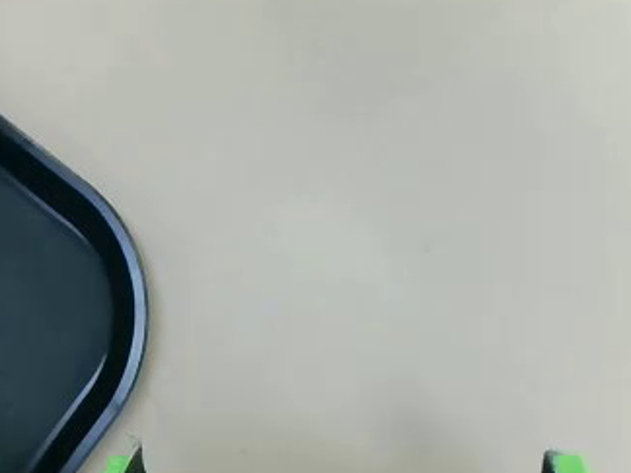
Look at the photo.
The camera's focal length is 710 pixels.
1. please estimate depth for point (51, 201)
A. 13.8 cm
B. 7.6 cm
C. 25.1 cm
C
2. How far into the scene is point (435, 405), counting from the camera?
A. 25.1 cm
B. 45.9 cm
A
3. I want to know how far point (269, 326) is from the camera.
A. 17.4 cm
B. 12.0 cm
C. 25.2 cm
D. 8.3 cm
C
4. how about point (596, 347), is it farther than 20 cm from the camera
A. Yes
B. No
A
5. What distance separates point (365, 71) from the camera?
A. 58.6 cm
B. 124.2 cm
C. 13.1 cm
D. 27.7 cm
D
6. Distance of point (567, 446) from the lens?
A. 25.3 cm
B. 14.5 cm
A
